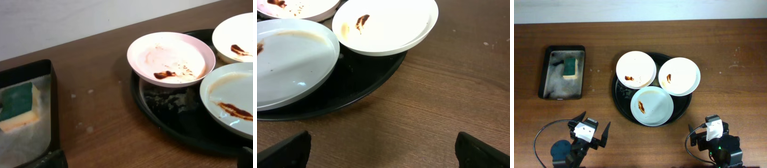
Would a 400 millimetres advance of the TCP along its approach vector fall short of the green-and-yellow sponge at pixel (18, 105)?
no
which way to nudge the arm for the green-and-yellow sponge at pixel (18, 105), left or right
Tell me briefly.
I'm going with left.
